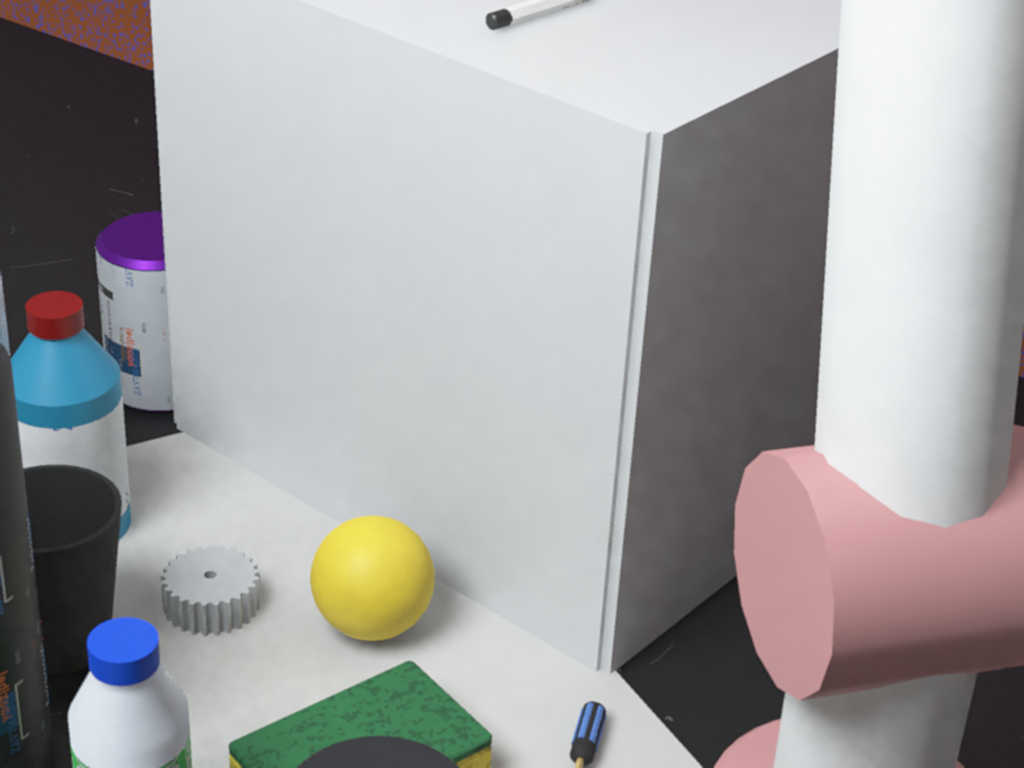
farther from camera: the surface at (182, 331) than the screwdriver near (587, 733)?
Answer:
yes
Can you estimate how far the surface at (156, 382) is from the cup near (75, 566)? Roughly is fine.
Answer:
around 26 centimeters
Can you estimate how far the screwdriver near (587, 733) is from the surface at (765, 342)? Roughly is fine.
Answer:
around 23 centimeters
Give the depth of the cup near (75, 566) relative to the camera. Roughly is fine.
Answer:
around 94 centimeters
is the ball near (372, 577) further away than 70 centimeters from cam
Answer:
yes
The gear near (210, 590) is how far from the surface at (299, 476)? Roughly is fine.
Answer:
around 12 centimeters
